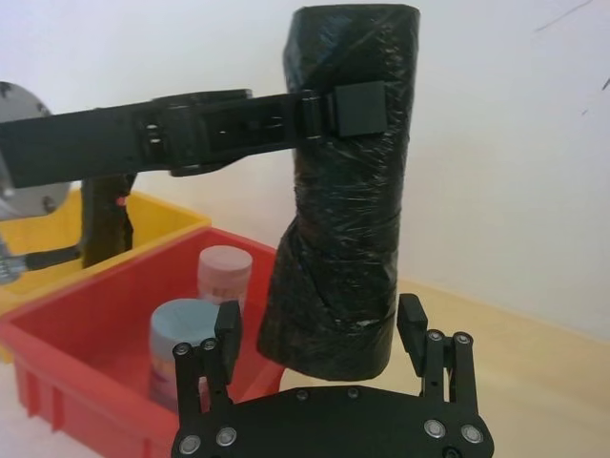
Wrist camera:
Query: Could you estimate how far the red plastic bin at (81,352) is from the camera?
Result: 30.8 cm
